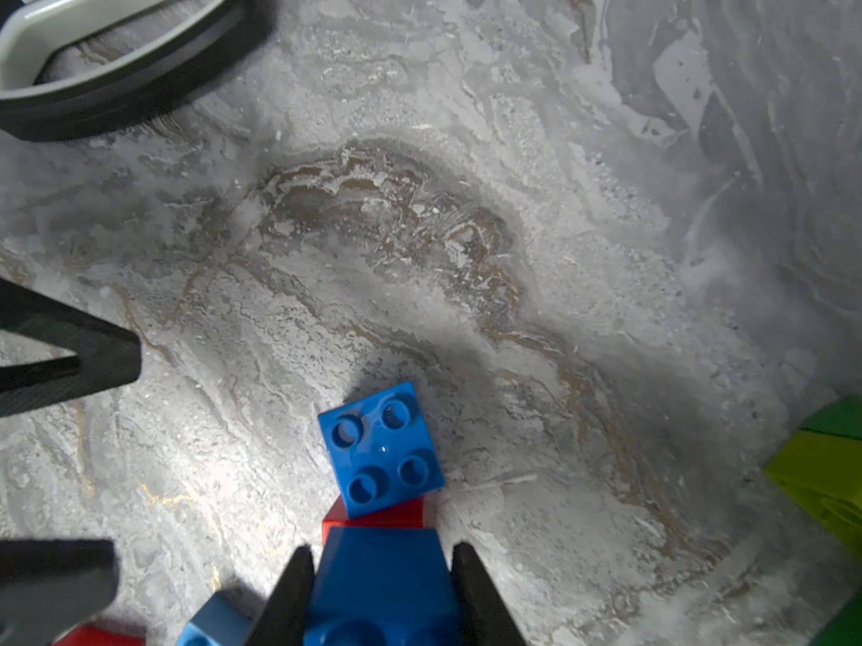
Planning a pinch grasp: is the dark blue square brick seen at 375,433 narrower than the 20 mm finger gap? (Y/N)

N

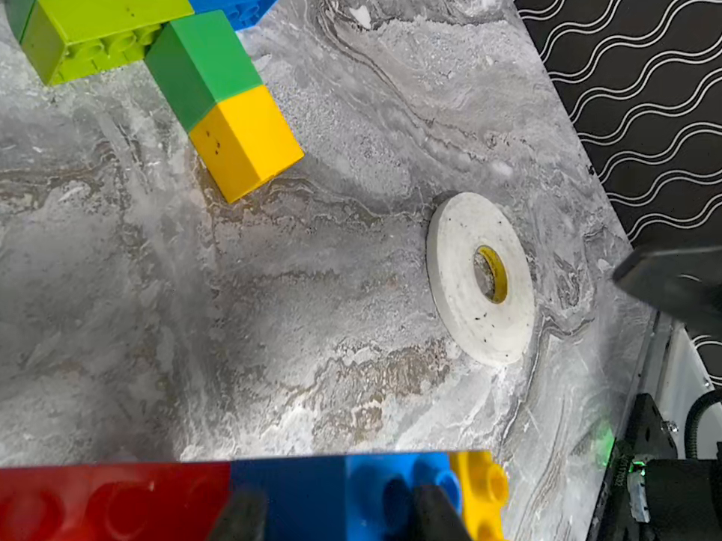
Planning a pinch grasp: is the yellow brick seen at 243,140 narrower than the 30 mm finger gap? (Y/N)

N

